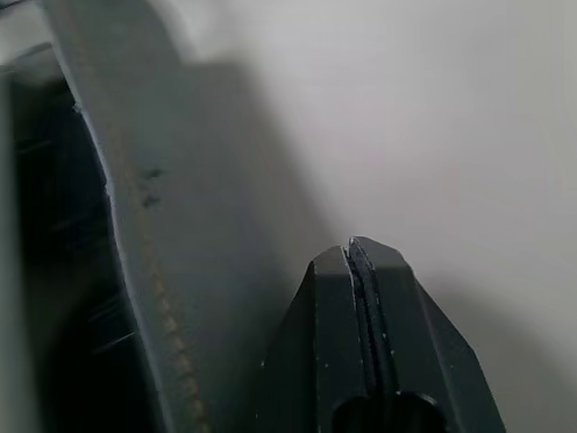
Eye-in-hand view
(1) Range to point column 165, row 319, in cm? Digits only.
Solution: 7.0
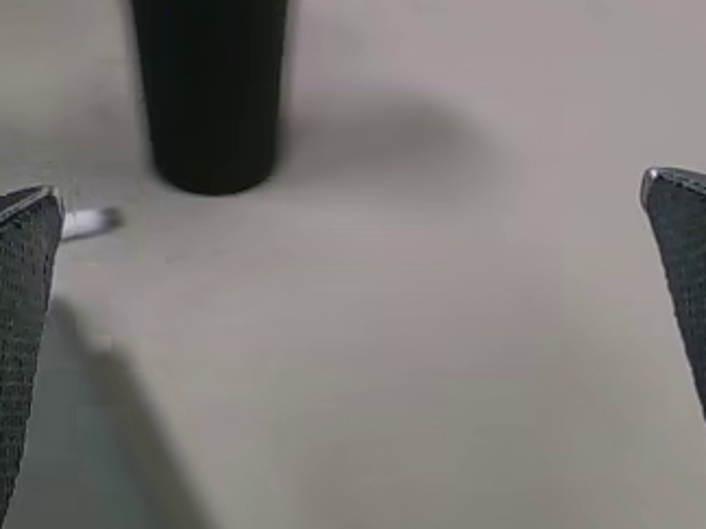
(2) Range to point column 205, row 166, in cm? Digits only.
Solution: 35.3
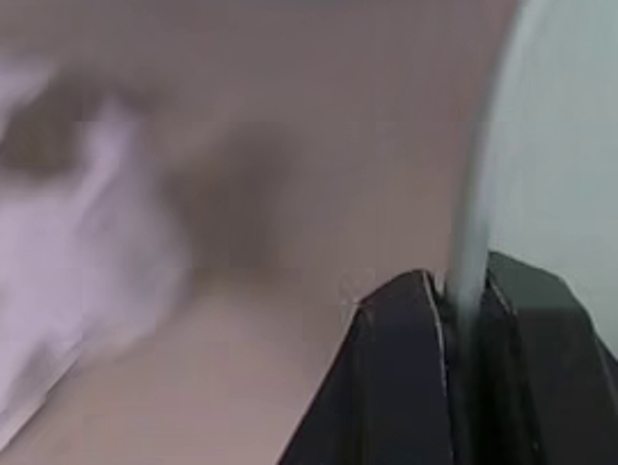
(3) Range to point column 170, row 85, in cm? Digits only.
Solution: 18.5
